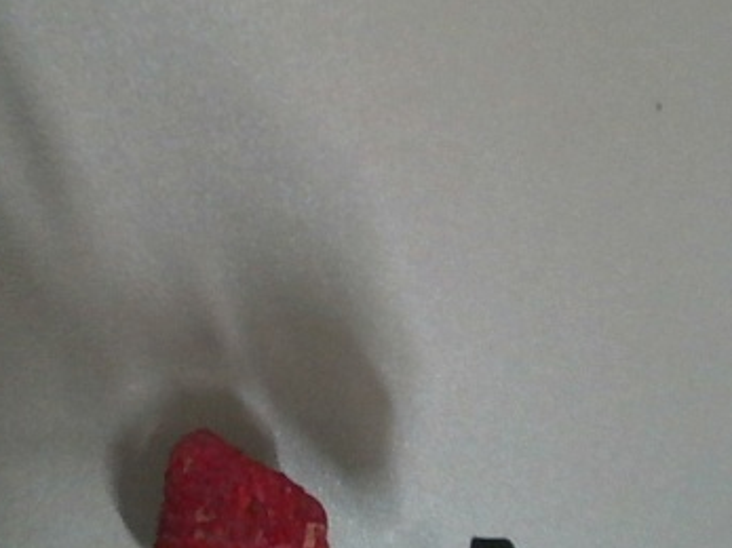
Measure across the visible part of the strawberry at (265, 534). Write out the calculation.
Actual size ≈ 2.9 cm
Endpoints: (155, 547), (327, 527)
Apparent size = √((327 - 155)² + (547 - 527)²) = 173 px
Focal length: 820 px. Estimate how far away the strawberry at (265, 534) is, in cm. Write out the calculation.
Depth = focal length × actual size / apparent size = 820 × 2.9 / 173 = 13.7 cm
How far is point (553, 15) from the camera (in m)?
0.15
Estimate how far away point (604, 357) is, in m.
0.17
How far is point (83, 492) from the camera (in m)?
0.15
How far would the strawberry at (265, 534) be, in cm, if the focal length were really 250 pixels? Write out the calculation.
Depth = focal length × actual size / apparent size = 250 × 2.9 / 173 = 4.2 cm
